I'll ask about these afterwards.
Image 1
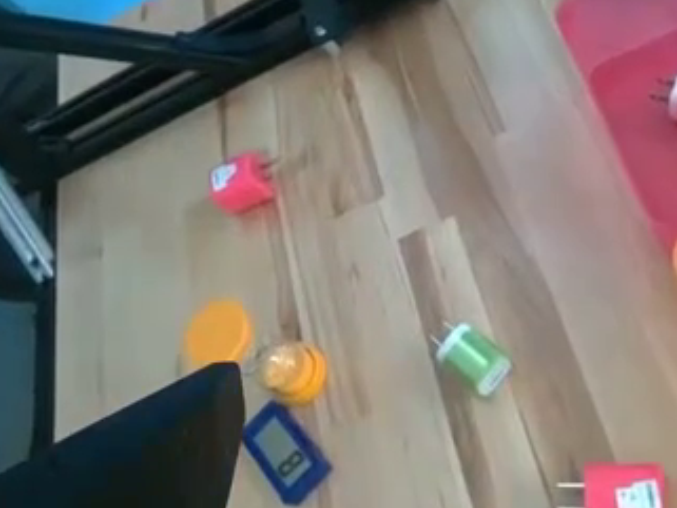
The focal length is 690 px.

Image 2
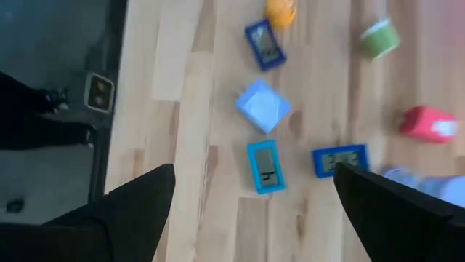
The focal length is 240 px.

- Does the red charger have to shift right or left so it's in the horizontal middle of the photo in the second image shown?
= left
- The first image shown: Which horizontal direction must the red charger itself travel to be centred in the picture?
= left
